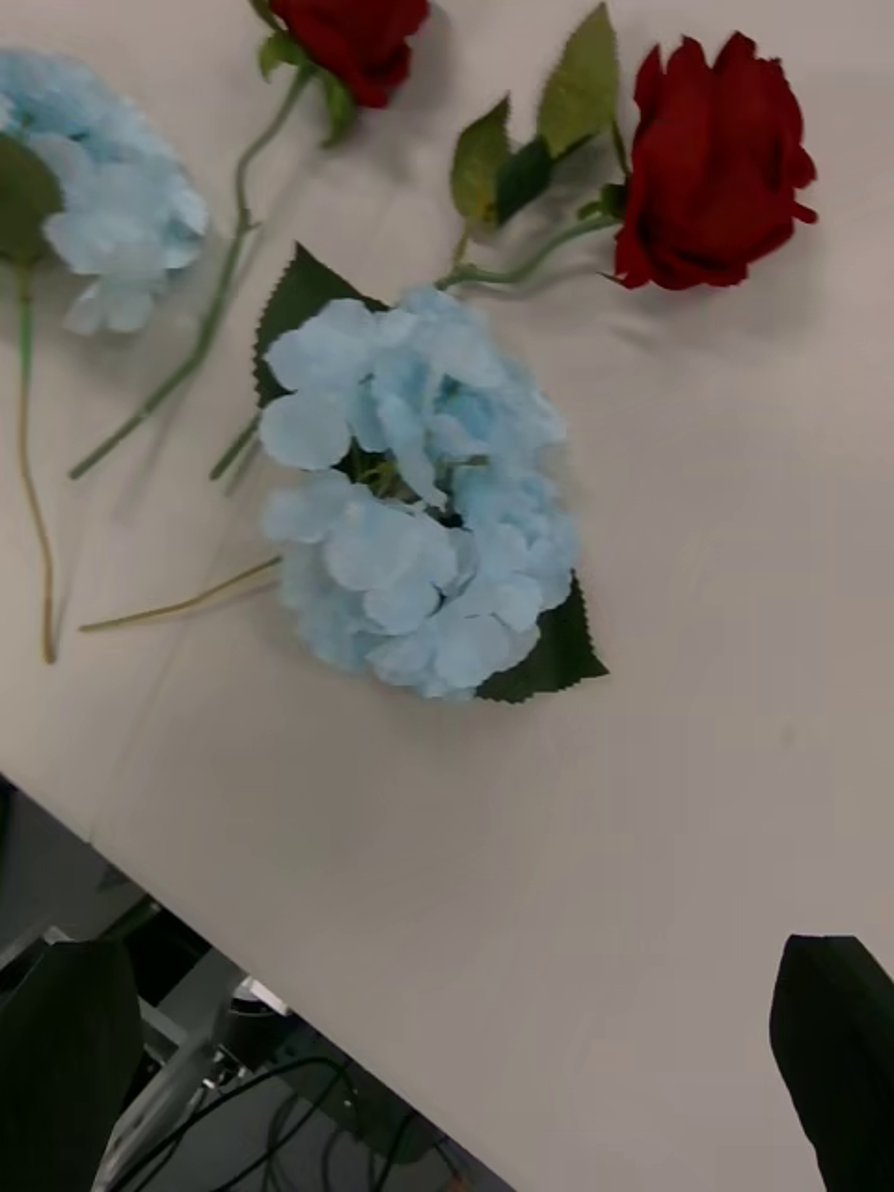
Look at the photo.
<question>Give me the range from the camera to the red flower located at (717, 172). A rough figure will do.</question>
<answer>26 centimeters.</answer>
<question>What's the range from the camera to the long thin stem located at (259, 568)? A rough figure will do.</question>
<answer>39 centimeters.</answer>
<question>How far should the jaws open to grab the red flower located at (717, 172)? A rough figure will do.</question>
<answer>7 centimeters.</answer>
